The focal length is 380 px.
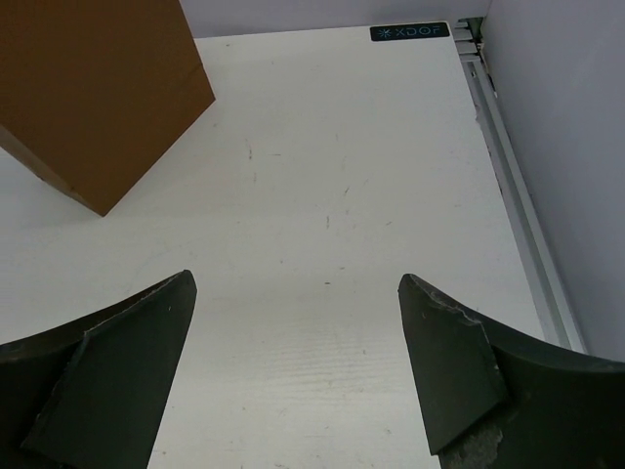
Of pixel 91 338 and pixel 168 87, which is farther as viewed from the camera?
pixel 168 87

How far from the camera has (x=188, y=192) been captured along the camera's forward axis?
439 millimetres

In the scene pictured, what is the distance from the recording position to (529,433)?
0.209ft

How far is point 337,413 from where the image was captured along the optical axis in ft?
1.050

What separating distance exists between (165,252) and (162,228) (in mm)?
31

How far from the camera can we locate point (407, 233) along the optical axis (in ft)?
1.294

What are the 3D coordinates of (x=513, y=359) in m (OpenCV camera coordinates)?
(0.037, 0.022, 0.070)

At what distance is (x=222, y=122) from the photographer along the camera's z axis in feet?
1.595

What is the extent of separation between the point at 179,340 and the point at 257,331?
0.230 metres

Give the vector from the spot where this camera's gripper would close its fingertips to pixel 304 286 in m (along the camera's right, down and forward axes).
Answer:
(-0.002, 0.029, 0.226)

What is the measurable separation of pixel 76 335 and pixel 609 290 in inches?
15.45

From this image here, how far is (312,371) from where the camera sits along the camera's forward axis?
0.337 metres

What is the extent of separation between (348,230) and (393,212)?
52 millimetres

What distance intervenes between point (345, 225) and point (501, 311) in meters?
0.170

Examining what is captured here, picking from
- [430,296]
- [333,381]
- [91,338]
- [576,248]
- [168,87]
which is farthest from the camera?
[168,87]

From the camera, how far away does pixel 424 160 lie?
0.436m

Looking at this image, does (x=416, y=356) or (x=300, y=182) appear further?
(x=300, y=182)

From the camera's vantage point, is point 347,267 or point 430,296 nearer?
point 430,296

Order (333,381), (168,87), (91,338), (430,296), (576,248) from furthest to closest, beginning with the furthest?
(168,87) → (576,248) → (333,381) → (430,296) → (91,338)

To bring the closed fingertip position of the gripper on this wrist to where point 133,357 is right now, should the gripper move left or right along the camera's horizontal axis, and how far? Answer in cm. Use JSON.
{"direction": "left", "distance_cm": 4.0}

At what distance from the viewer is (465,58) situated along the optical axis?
52.8 cm

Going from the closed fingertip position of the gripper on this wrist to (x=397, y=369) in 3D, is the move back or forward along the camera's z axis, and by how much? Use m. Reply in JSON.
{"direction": "forward", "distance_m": 0.184}

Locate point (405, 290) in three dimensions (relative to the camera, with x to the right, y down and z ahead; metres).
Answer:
(0.035, 0.019, 0.144)

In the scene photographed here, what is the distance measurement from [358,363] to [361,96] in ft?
1.091

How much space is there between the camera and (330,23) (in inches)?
22.09

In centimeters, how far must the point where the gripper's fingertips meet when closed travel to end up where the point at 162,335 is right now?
5.3

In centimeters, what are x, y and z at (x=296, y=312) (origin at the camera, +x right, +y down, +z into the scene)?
(-1.6, 6.8, 36.4)
